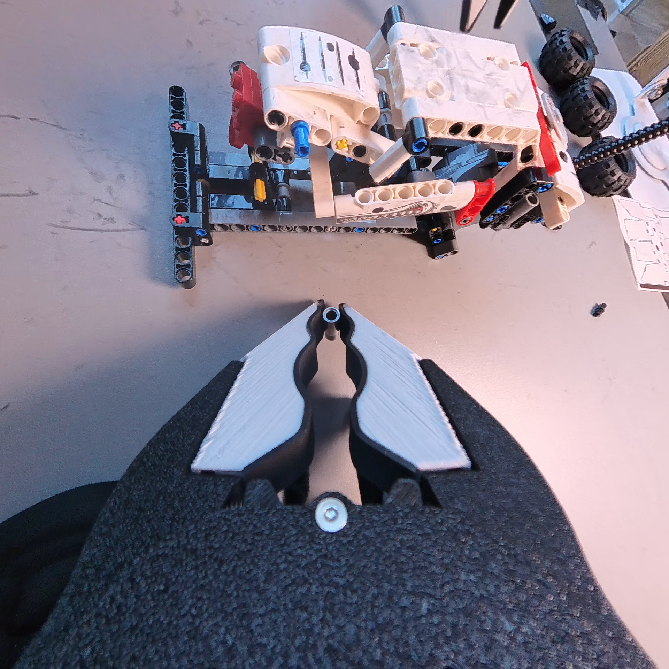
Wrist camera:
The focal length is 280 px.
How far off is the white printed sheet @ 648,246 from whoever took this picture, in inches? 11.4 inches
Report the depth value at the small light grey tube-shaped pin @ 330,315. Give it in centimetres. 13.3 centimetres
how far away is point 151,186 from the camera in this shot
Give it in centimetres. 13.7 centimetres
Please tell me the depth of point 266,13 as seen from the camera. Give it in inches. 7.2 inches
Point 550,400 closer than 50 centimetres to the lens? yes
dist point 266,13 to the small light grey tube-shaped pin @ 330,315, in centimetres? 21.2 centimetres
